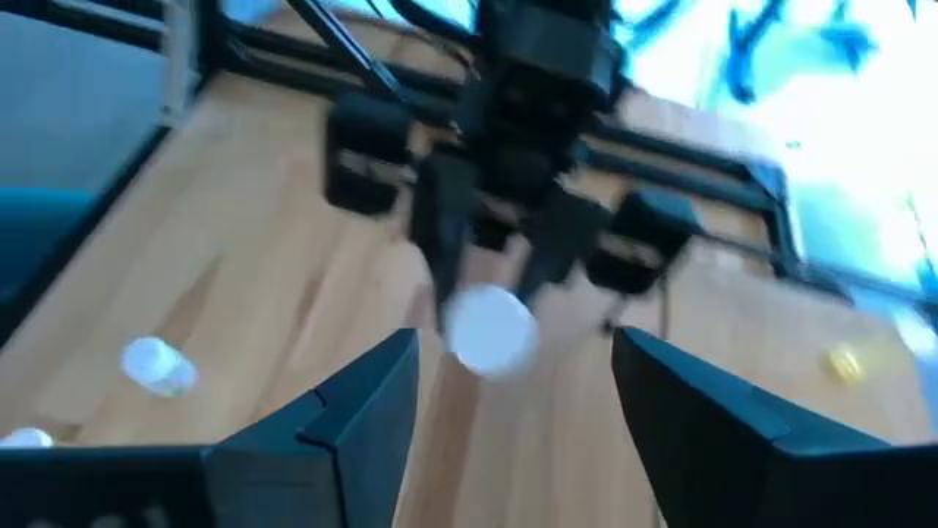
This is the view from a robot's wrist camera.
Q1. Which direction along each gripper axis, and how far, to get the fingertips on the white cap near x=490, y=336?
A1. 0.6 cm to the left, 3.1 cm down, 5.9 cm forward

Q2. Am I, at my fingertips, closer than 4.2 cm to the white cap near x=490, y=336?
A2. No

